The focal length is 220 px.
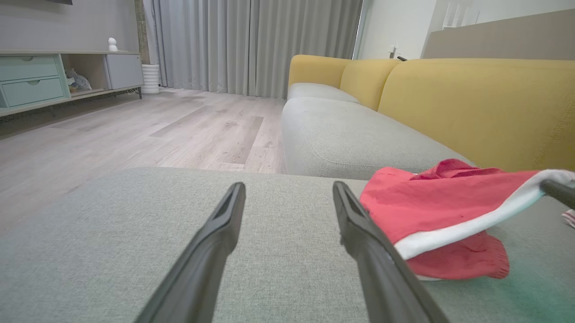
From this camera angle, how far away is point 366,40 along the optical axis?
2.71m

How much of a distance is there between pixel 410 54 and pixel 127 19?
303.1cm

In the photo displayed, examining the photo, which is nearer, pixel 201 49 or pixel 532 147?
pixel 532 147

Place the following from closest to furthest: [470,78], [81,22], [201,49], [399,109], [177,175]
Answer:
1. [177,175]
2. [470,78]
3. [399,109]
4. [81,22]
5. [201,49]

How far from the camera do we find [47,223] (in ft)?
0.80

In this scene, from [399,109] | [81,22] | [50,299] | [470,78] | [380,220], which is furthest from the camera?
[81,22]

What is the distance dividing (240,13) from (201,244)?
372.5 cm

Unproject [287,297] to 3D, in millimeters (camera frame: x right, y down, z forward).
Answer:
(0, 106, 183)

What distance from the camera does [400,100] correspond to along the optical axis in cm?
125.6

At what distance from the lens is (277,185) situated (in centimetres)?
36.3

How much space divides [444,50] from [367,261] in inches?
70.71

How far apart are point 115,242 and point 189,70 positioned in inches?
145.52

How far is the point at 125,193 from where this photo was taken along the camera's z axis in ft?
1.02

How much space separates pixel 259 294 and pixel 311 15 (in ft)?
12.01

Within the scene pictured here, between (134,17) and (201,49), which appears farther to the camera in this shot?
(201,49)

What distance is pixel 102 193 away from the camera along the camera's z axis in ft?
1.01

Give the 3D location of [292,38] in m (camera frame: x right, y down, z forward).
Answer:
(0.069, -1.917, 3.139)

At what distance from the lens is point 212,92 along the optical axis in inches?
133.87

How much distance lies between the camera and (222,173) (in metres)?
0.39

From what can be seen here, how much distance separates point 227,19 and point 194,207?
11.715ft

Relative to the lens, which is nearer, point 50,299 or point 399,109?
point 50,299

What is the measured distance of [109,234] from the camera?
0.758 feet

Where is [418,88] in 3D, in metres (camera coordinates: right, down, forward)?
(0.668, -0.424, 1.099)
